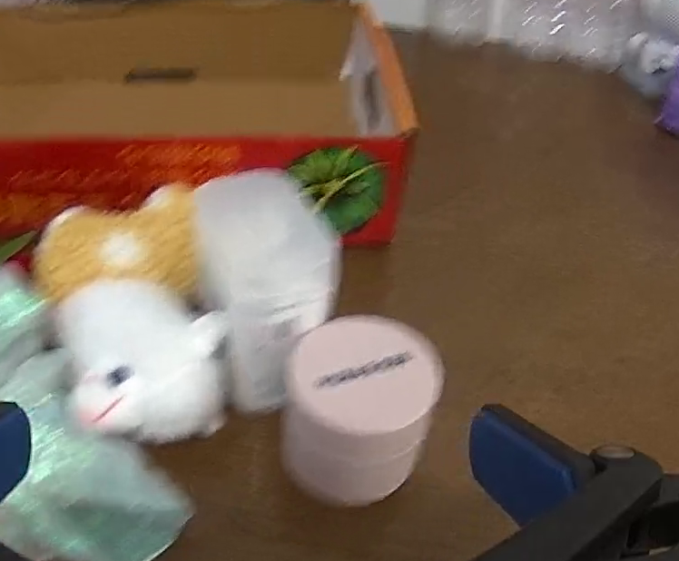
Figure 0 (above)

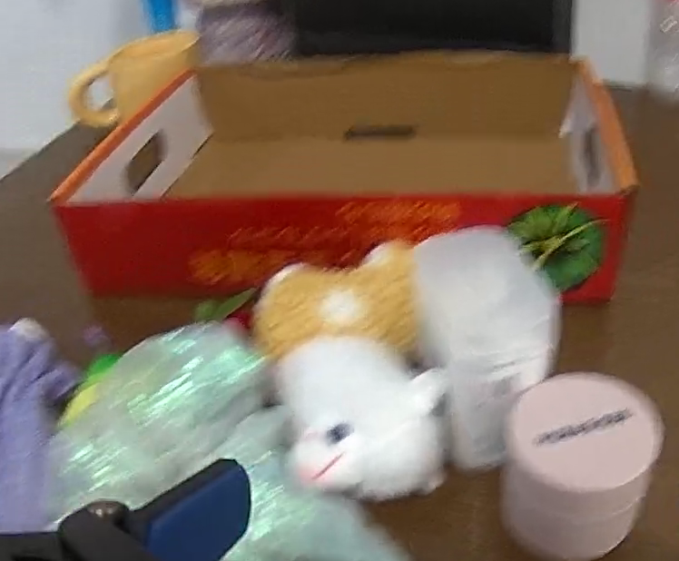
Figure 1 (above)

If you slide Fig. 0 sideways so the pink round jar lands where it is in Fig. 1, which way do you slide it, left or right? Right
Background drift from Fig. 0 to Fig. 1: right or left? Right
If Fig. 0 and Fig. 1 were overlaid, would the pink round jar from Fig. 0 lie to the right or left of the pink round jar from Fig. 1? Left
